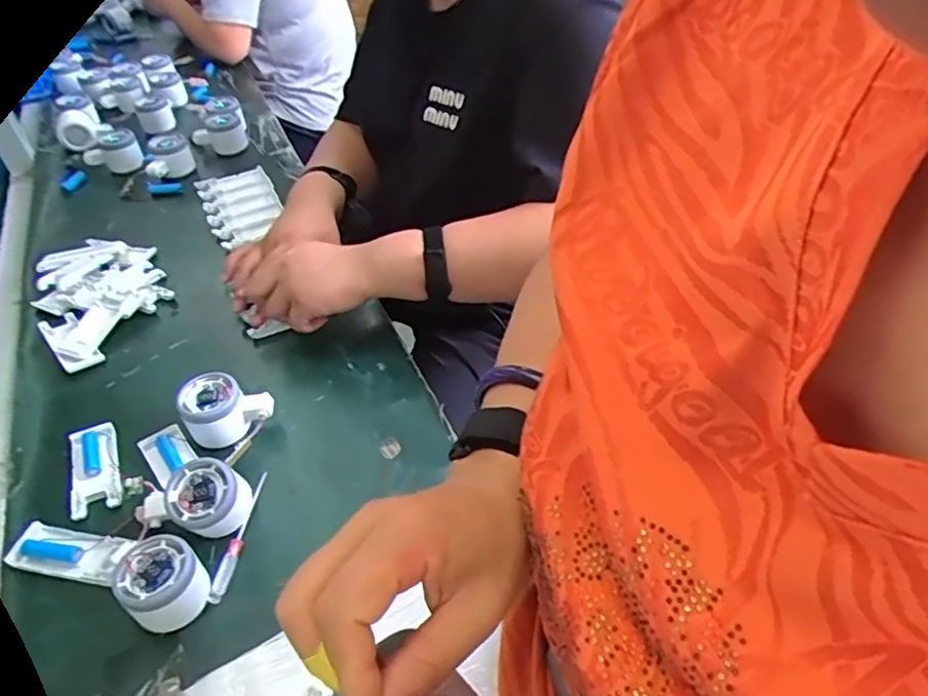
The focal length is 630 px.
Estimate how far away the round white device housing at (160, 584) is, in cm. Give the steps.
Edge pixels: (133, 546), (189, 624)
True size across the view ~ 7.5 cm
Size in the image = sqrt((189 - 133)**2 + (624 - 546)**2) = 96 px
Depth = focal length * true size / size in the image = 630 * 7.5 / 96 = 49.2 cm
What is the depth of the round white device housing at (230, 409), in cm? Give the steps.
Edge pixels: (177, 410), (274, 410)
True size across the view ~ 9.6 cm
Size in the image = 274 - 177 = 97 px
Depth = focal length * true size / size in the image = 630 * 9.6 / 97 = 62.4 cm
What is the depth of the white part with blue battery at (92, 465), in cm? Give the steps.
Edge pixels: (84, 429), (85, 518)
True size across the view ~ 8.4 cm
Size in the image = sqrt((85 - 84)**2 + (518 - 429)**2) = 89 px
Depth = focal length * true size / size in the image = 630 * 8.4 / 89 = 59.5 cm
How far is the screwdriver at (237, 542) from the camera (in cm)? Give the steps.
Edge pixels: (264, 472), (212, 604)
True size across the view ~ 12.4 cm
Size in the image = sqrt((264 - 212)**2 + (604 - 472)**2) = 142 px
Depth = focal length * true size / size in the image = 630 * 12.4 / 142 = 55.0 cm
